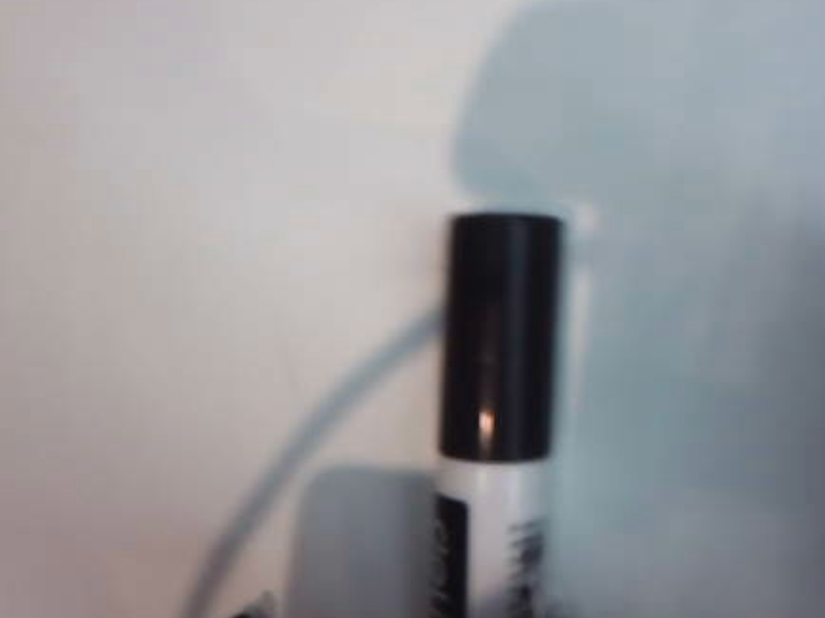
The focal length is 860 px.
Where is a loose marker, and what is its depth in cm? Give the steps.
Location: (497, 405)
Endpoints: (435, 478), (545, 482)
Apparent size = √((545 - 435)² + (482 - 478)²) = 110 px
Physical size ≈ 1.4 cm
Distance from the camera = focal length × physical size / apparent size = 860 × 1.4 / 110 = 10.9 cm
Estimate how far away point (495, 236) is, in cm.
10.9
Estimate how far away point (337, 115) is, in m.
0.131
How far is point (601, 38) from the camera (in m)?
0.120
